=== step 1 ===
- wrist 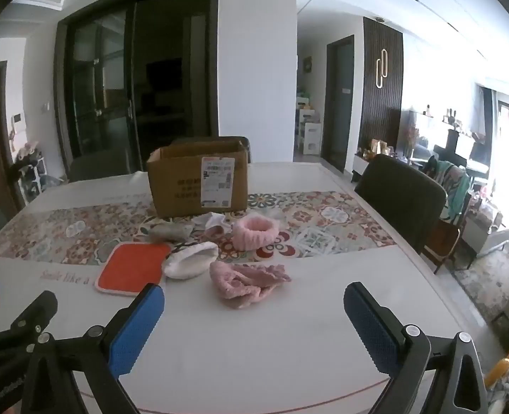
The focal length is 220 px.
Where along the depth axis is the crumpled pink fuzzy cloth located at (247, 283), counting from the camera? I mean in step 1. 31 cm
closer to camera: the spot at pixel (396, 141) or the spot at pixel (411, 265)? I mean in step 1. the spot at pixel (411, 265)
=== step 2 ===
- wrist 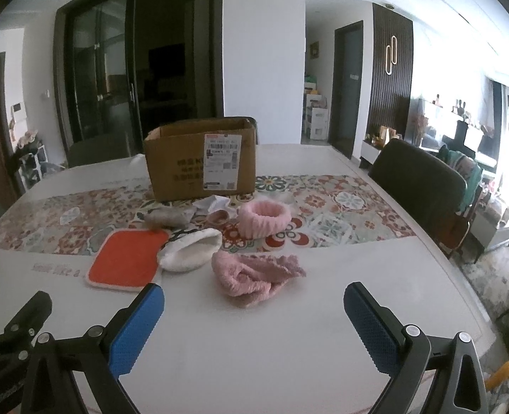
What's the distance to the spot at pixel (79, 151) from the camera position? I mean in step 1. 157 cm
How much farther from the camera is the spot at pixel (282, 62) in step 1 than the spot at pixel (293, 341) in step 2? 118 cm
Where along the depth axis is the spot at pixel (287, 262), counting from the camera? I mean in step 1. 39 cm
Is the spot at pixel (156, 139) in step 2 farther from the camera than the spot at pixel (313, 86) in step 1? no
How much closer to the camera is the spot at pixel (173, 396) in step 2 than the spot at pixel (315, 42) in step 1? 291 cm
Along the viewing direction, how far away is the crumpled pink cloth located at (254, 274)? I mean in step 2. 27 cm
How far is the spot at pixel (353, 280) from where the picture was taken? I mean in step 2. 29 cm
